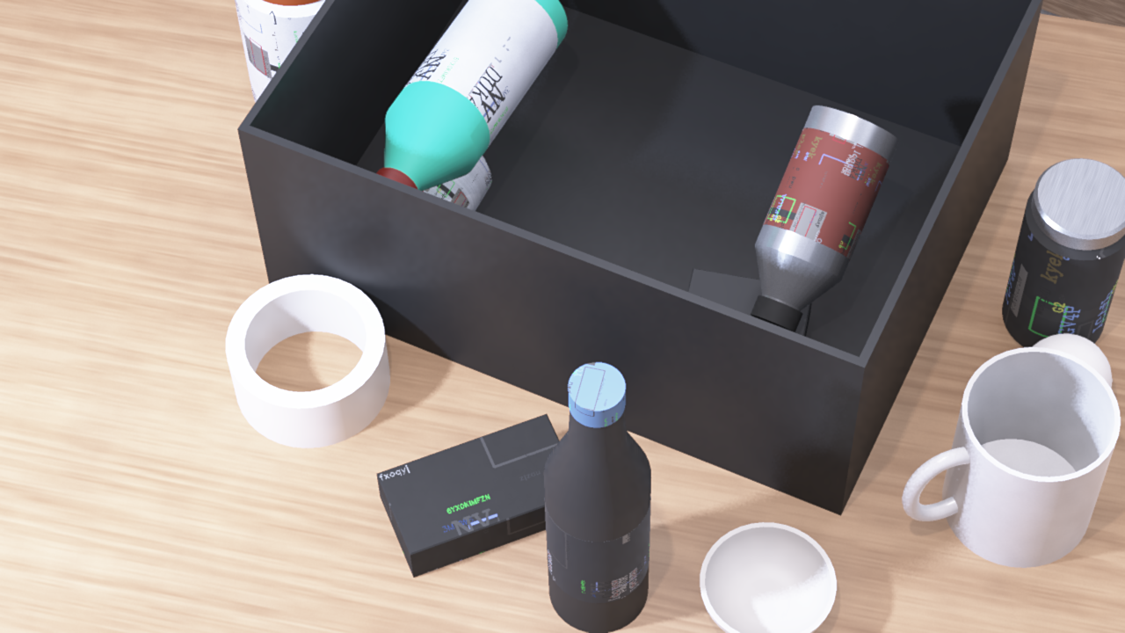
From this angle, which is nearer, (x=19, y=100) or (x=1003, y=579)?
(x=1003, y=579)

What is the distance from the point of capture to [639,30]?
5.679 ft

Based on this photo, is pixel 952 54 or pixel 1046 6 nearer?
pixel 952 54

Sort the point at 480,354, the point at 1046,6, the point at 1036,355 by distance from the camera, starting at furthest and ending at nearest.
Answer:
the point at 1046,6 > the point at 480,354 > the point at 1036,355

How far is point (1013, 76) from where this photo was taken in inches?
60.50

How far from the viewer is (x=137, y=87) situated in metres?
1.72

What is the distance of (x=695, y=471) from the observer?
1543 millimetres

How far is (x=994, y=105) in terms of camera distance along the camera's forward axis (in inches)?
59.03

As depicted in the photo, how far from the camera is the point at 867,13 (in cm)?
161.0

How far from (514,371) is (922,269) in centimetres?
27.0

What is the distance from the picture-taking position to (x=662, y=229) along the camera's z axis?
164.1cm

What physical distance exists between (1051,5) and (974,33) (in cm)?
126.8

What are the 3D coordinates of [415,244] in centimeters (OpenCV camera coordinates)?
(-8.8, -4.3, 149.6)

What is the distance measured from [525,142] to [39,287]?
33.6cm

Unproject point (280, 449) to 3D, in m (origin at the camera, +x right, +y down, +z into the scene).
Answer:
(-0.176, 0.083, 1.556)

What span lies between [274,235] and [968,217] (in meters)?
0.44

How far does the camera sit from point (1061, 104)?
1697 millimetres
